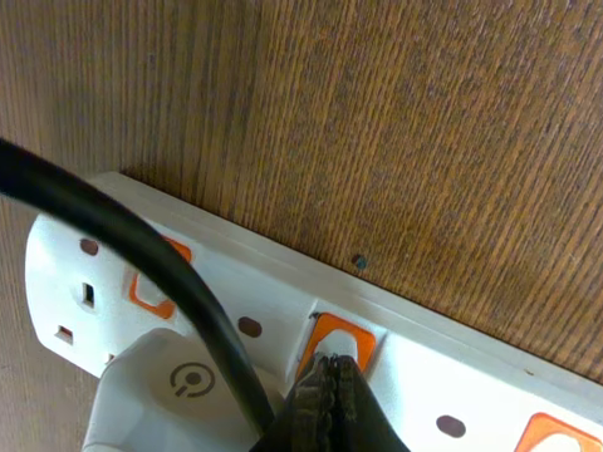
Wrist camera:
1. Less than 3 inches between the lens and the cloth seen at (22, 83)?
not in the image
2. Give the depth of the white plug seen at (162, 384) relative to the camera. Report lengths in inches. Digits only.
3.5
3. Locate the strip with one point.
(464, 387)
